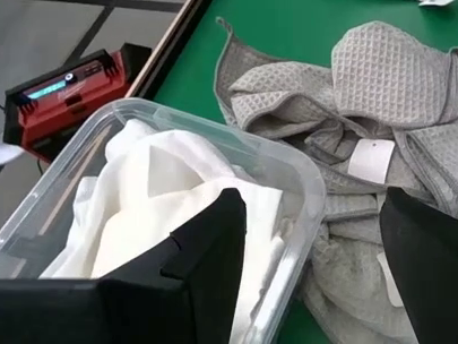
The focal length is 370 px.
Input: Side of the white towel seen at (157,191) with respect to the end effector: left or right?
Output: left
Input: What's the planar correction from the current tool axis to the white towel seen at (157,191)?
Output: left 8.7 centimeters / down 5.3 centimeters
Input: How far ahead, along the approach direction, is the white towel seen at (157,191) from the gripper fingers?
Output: 11.2 centimeters
